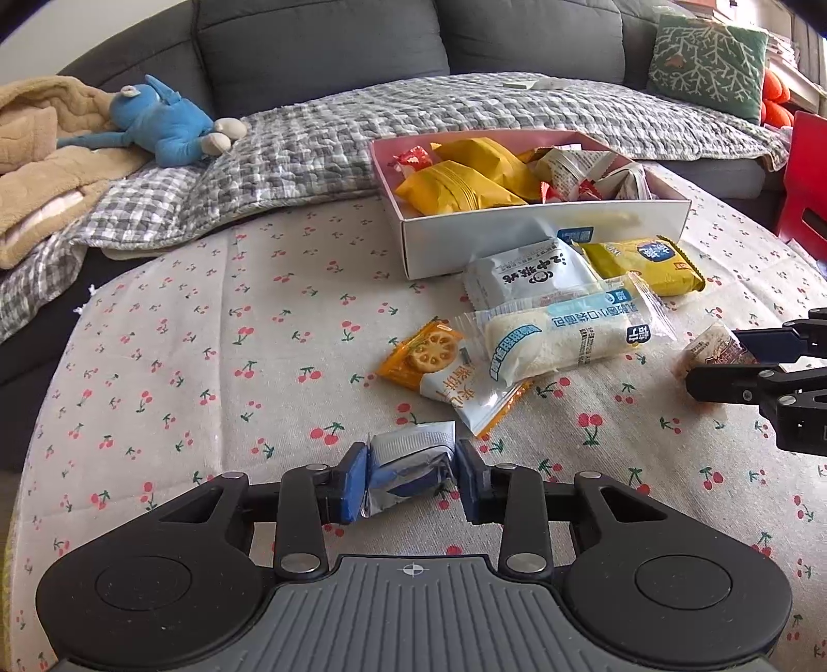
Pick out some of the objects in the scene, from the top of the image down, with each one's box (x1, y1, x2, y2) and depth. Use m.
1. blue plush toy: [58, 75, 247, 167]; 0.482 m
2. white cardboard box: [371, 130, 691, 280]; 0.244 m
3. yellow snack packet: [432, 137, 540, 201]; 0.301 m
4. red candy wrapper: [391, 146, 433, 178]; 0.333 m
5. yellow snack packet: [394, 160, 527, 216]; 0.264 m
6. white snack packet: [594, 162, 654, 200]; 0.260 m
7. red candy wrapper: [578, 180, 603, 201]; 0.277 m
8. red candy wrapper: [540, 181, 564, 204]; 0.275 m
9. yellow snack packet: [578, 236, 706, 297]; 0.221 m
10. white snack packet: [463, 238, 600, 310]; 0.220 m
11. yellow snack packet: [377, 320, 530, 436]; 0.199 m

